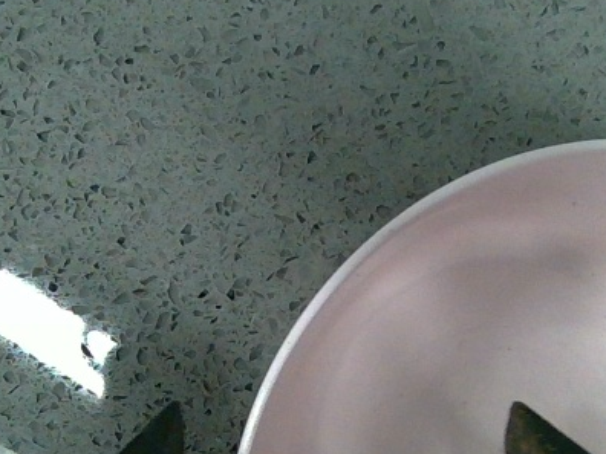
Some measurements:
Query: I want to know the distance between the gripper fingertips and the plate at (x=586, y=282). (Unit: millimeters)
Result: Roughly 71 mm.
